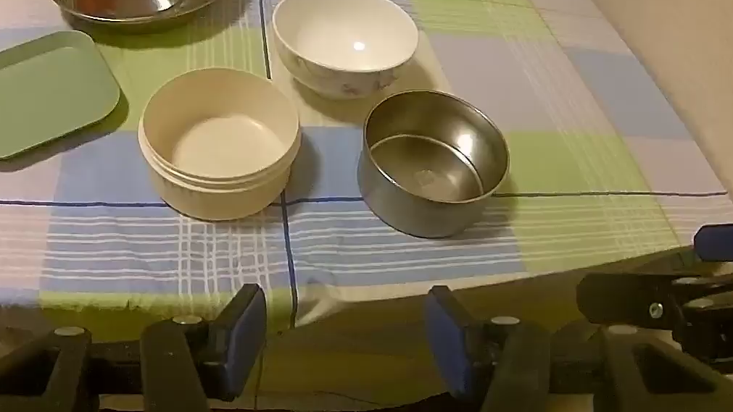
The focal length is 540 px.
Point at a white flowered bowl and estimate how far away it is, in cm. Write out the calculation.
Pixel: (346, 40)
Edges: (272, 42), (418, 42)
Apparent size = 418 - 272 = 146 px
True size ≈ 12.5 cm
Distance = focal length × true size / apparent size = 540 × 12.5 / 146 = 46.2 cm
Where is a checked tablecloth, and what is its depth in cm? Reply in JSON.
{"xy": [578, 112], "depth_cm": 53.1}
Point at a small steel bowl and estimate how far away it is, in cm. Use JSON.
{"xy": [433, 163], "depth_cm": 44.8}
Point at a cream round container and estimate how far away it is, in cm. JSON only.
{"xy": [220, 145], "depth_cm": 42.9}
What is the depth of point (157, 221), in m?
0.374
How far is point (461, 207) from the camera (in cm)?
37.3
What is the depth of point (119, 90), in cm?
44.2
